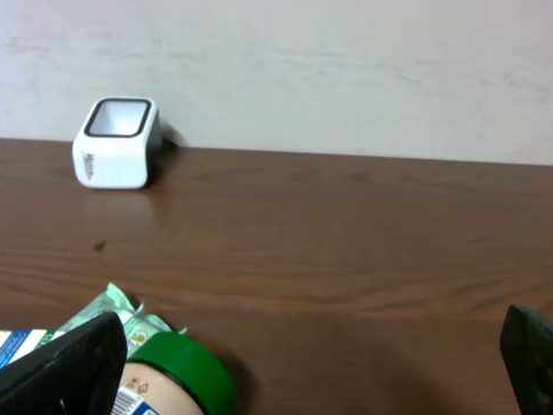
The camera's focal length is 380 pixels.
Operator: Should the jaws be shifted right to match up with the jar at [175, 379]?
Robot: No.
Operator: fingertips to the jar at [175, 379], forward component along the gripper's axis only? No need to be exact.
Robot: Around 0.07m.
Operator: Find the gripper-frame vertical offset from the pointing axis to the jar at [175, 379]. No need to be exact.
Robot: Down 0.09m.
